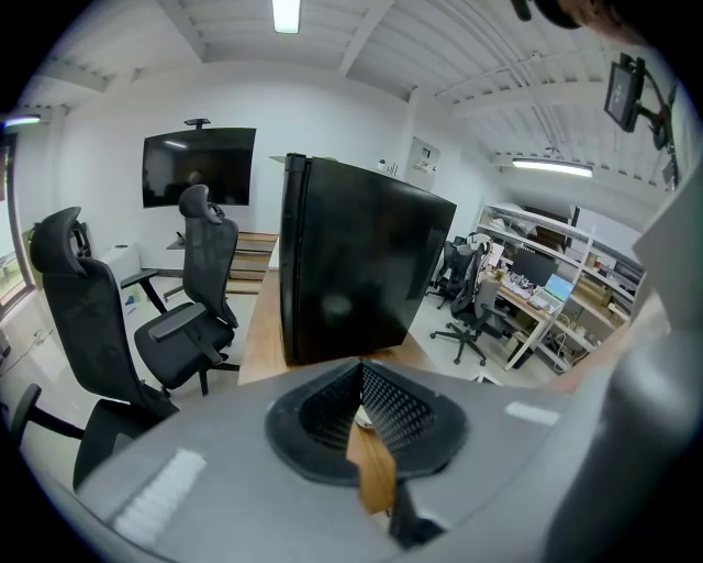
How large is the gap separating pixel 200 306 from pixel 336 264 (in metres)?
0.629

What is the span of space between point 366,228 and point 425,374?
269mm

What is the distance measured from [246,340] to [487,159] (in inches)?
157.14

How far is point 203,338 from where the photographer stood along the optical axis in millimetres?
548

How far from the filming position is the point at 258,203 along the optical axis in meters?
1.604

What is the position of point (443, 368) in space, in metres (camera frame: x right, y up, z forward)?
(0.842, -0.847, 1.359)

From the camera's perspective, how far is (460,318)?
147.3 cm

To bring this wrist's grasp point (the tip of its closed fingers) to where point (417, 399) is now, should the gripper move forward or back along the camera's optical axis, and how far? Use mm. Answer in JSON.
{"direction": "back", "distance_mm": 48}

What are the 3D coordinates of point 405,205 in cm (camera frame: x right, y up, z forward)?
(10.2, 14.9, 30.7)

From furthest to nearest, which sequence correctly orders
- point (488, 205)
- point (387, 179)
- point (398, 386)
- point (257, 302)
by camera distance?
point (488, 205) → point (257, 302) → point (387, 179) → point (398, 386)

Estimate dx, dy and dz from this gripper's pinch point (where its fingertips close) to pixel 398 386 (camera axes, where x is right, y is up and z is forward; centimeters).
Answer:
(1.4, -0.1, -3.5)

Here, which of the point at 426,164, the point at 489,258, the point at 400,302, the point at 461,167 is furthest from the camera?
the point at 461,167

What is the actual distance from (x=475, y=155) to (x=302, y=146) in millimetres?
2683

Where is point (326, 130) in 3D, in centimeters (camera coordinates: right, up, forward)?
(-29.9, 162.1, 143.2)

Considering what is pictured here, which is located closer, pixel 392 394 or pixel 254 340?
pixel 392 394

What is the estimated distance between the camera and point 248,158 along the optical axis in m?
1.138

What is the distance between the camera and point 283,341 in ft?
1.236

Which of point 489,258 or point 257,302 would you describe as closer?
point 257,302

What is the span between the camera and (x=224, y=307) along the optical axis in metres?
0.738

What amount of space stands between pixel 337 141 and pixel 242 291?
2.034 metres

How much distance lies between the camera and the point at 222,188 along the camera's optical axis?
1179mm

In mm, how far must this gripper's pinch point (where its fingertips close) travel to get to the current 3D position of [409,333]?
597

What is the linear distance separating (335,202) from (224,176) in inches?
64.77

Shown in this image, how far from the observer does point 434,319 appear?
2088mm

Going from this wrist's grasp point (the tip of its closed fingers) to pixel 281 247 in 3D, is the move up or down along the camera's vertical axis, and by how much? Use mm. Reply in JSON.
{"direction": "up", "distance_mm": 110}

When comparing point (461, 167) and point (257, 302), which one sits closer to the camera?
point (257, 302)

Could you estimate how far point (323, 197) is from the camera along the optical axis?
0.254 meters
